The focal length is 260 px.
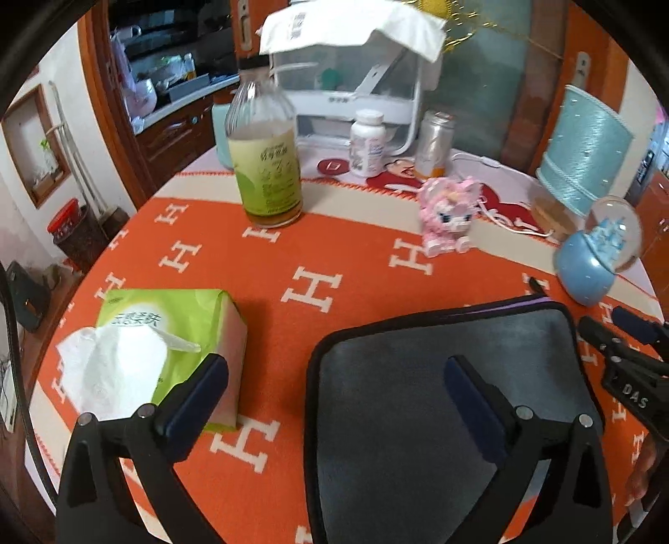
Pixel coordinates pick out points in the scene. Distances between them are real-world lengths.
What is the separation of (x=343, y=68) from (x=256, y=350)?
0.45 m

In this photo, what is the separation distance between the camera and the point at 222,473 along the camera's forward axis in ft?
0.47

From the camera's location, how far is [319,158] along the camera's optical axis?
409 mm

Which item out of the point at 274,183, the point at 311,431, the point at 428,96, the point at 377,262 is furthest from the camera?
the point at 428,96

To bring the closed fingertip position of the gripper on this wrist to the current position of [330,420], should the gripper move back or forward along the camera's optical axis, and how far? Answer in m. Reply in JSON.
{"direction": "forward", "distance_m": 0.032}

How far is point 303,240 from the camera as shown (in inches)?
11.24

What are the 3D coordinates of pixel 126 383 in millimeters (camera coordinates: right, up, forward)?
(-137, -67, 120)

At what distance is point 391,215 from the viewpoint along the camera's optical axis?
313 millimetres

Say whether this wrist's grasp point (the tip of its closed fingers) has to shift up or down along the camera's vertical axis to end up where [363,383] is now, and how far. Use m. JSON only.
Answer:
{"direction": "down", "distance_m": 0.039}

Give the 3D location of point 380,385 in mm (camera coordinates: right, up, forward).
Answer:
(35, -76, 178)

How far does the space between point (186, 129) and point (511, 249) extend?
1546 mm

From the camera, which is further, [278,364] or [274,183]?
[274,183]

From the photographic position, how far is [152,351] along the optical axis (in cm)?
12.6

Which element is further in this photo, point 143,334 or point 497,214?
point 497,214

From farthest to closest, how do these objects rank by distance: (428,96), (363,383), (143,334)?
(428,96)
(363,383)
(143,334)

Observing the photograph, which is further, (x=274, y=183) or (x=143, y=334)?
(x=274, y=183)

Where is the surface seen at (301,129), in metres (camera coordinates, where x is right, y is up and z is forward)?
(-0.061, 0.294, 0.429)

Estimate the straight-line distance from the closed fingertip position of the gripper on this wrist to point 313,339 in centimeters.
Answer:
8.7

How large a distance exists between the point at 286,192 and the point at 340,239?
7.9cm

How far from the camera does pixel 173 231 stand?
0.993ft

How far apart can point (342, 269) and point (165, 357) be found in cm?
18.4

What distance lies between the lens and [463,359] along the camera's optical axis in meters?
0.10

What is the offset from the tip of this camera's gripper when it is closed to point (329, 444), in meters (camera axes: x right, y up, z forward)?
(-0.002, -0.075, 0.020)

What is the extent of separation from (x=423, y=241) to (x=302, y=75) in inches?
13.85

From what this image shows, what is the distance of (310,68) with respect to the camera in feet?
1.09

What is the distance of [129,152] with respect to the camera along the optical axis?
28.60 inches

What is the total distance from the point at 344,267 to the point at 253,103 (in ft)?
0.61
